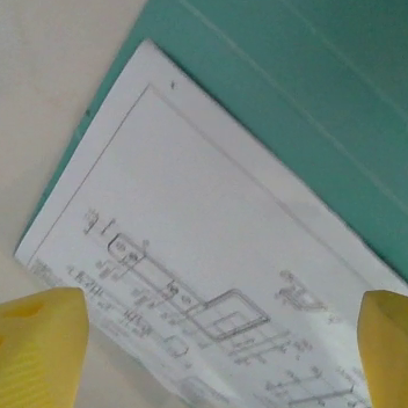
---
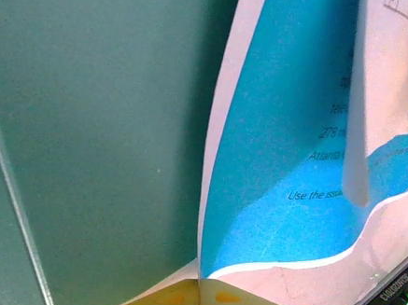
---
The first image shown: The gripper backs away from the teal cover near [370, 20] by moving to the left.
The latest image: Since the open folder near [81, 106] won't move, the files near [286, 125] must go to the left in the image to meet it.
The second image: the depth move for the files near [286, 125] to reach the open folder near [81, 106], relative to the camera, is closer
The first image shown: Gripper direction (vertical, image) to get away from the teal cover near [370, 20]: down.
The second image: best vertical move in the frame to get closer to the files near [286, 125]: up
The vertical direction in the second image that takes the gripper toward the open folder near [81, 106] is up.
